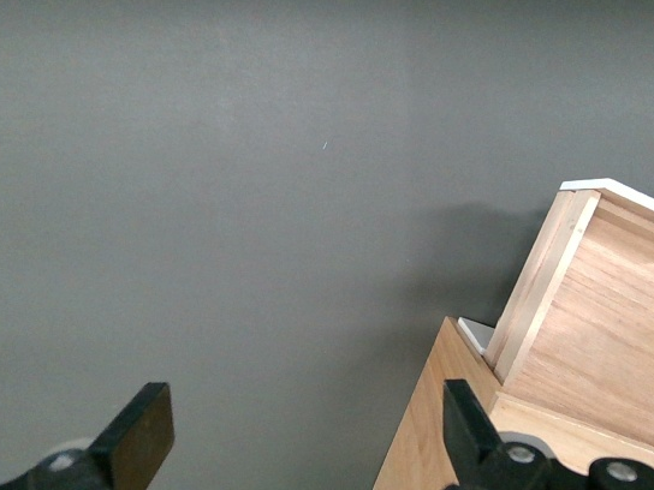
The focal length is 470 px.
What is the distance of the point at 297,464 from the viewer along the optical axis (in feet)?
2.024

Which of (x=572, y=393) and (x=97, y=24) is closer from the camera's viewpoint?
(x=572, y=393)

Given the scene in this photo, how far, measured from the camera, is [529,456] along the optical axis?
103mm

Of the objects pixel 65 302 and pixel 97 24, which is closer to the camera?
pixel 97 24

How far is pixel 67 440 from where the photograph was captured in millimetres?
628

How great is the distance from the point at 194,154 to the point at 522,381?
17.05 inches

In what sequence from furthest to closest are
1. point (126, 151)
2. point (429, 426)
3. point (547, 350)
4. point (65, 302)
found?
point (65, 302) → point (126, 151) → point (429, 426) → point (547, 350)

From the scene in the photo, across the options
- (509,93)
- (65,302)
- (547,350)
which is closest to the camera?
(547,350)

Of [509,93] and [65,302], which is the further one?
[65,302]

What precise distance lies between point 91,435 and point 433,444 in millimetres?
450

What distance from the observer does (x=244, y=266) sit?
1.883 ft

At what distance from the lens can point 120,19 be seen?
1.746 feet

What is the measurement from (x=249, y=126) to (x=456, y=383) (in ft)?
1.506

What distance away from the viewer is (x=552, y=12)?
1.661 ft

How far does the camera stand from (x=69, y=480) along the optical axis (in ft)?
0.331

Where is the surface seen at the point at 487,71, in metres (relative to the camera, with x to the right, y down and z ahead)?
(0.183, -0.198, 0.521)

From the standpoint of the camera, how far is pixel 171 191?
1.848 feet

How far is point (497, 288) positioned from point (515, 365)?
0.186 metres

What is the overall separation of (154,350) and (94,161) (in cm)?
24.5

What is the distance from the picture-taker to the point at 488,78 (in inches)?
20.55

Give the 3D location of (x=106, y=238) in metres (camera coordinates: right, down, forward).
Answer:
(-0.271, -0.008, 0.577)

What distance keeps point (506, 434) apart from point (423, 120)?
0.340 meters

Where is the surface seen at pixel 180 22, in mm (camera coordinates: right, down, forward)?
(-167, -255, 529)
